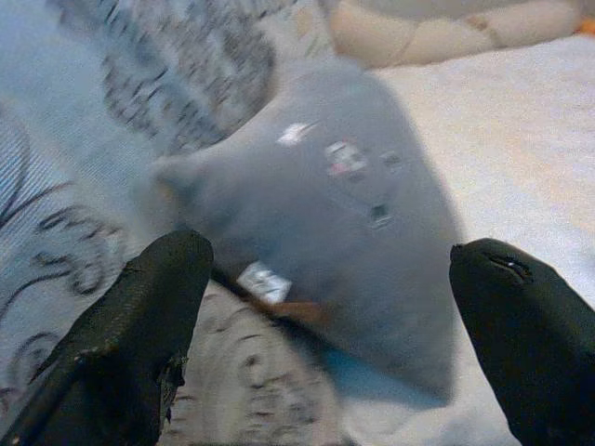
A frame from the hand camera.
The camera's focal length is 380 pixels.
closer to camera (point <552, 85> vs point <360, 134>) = Point <360, 134>
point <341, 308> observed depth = 269 mm
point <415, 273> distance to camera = 283 mm
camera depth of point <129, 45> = 258 mm
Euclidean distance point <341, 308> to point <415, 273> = 63 mm
